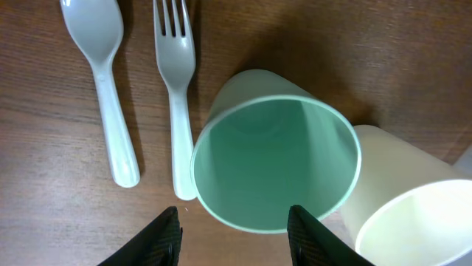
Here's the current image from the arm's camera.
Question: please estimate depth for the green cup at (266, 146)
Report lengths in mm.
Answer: 174 millimetres from the camera.

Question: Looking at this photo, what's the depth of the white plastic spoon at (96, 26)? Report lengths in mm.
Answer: Depth: 145 millimetres.

